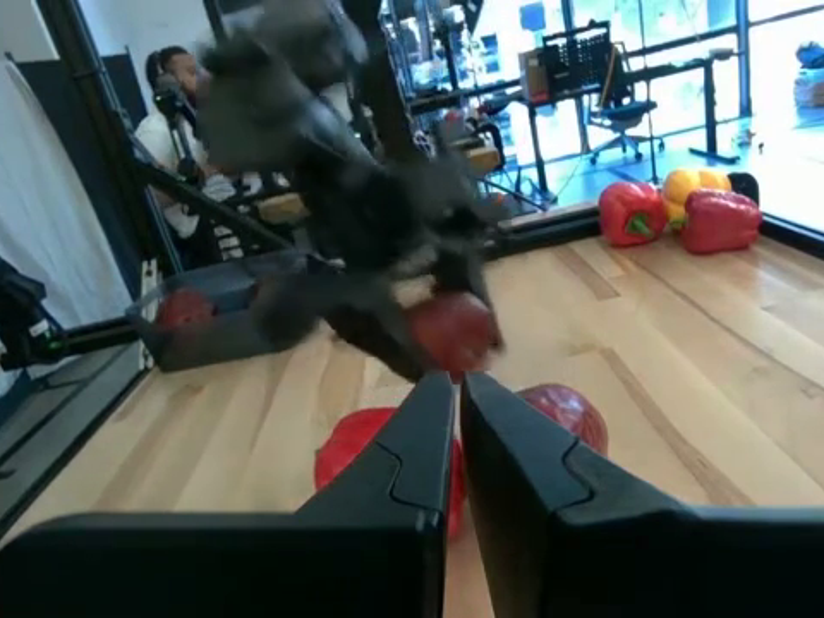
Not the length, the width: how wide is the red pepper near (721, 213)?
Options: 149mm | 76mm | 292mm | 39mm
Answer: 76mm
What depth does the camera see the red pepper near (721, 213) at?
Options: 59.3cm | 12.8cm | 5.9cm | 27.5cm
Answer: 59.3cm
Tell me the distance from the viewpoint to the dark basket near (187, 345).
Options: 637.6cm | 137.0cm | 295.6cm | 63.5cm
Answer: 63.5cm
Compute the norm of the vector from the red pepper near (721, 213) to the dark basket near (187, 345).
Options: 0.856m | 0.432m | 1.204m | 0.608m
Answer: 0.608m
